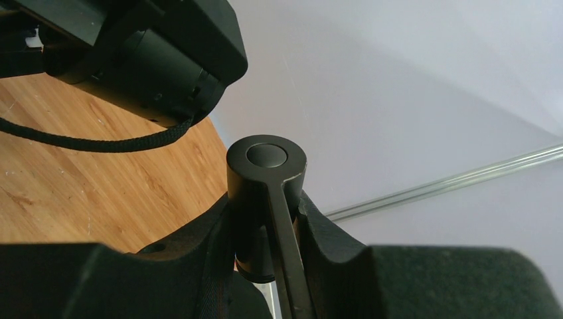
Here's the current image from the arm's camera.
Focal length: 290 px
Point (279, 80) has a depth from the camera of 0.715 metres.
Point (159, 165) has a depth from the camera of 0.471 metres.
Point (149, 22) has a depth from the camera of 0.104 metres.
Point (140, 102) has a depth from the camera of 0.127 metres.
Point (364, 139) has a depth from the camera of 0.796 metres.
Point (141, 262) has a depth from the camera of 0.033 metres.
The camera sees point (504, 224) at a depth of 0.842 metres.
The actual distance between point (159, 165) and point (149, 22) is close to 0.401 metres.
